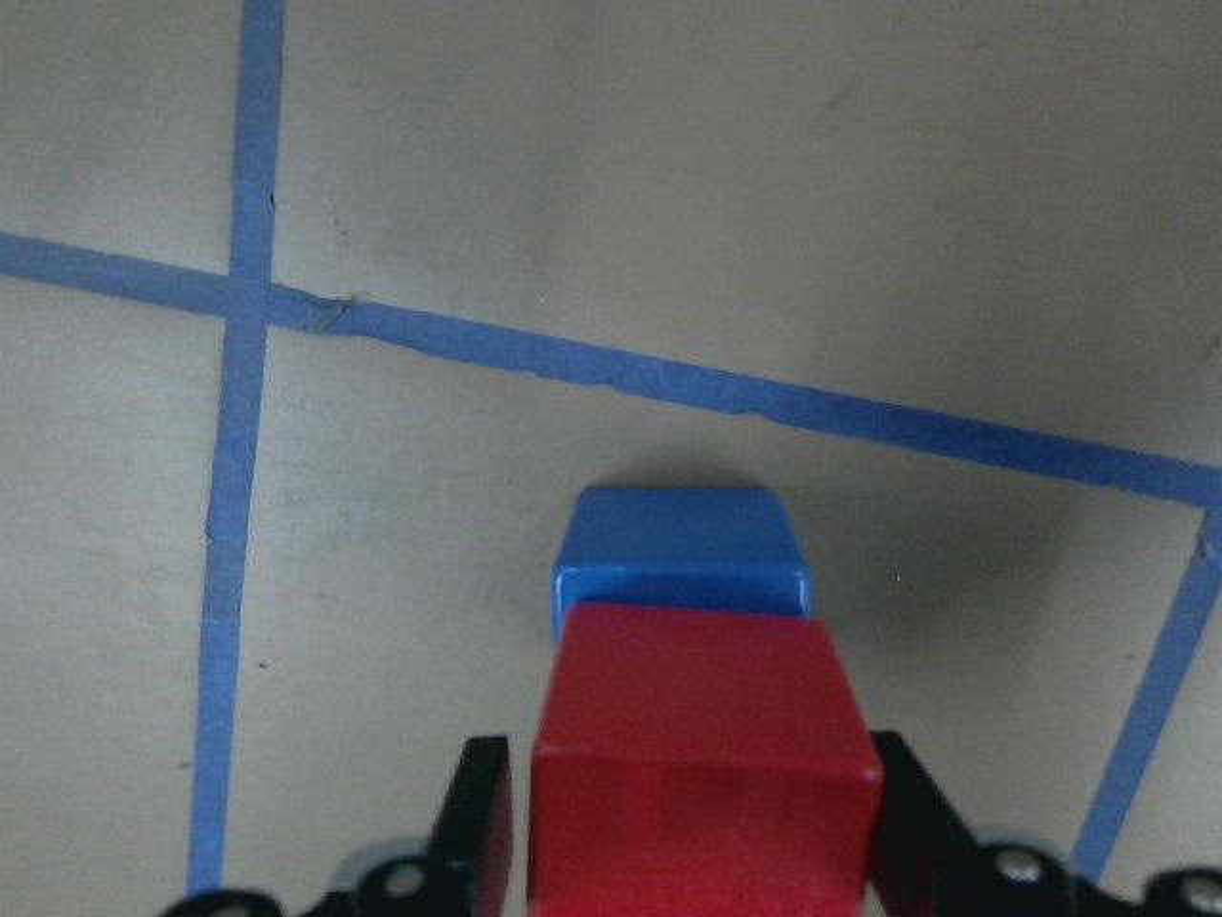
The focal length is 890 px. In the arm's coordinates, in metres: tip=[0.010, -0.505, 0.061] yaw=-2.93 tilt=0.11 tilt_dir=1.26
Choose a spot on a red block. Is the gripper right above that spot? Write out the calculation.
Red block: at (697, 747)
Spot straight below the gripper: (680, 778)
Offset right in the picture ≈ 0.002 m
Offset up in the picture ≈ 0.020 m
Picture right, in the arm's axes = (cos(yaw), sin(yaw)) = (cos(-2.93), sin(-2.93)) = (-0.978, -0.210)
Picture up, in the arm's axes = (-sin(yaw), cos(yaw)) = (0.210, -0.978)
Move = offset right × picture right + offset up × picture up = 0.002 × (-0.978, -0.210) + 0.020 × (0.210, -0.978) = (0.002, -0.020) m
Target = tip + move = (0.010, -0.505) + (0.002, -0.020) = (0.012, -0.525) m
Length of the move = √(0.002² + (-0.020)²) = 0.02010 m
Lined up (within 0.02 m)? 0.02010 ≥ 0.02, so no
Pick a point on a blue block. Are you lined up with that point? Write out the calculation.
Blue block: at (678, 553)
Spot straight below the gripper: (680, 778)
Offset right in the picture ≈ 0.000 m
Offset up in the picture ≈ 0.035 m
Picture right, in the arm's axes = (cos(yaw), sin(yaw)) = (cos(-2.93), sin(-2.93)) = (-0.978, -0.210)
Picture up, in the arm's axes = (-sin(yaw), cos(yaw)) = (0.210, -0.978)
Move = offset right × picture right + offset up × picture up = 0.000 × (-0.978, -0.210) + 0.035 × (0.210, -0.978) = (0.007, -0.034) m
Target = tip + move = (0.010, -0.505) + (0.007, -0.034) = (0.017, -0.539) m
Length of the move = √(0.007² + (-0.034)²) = 0.035 m
Lined up (within 0.02 m)? 0.035 ≥ 0.02, so no
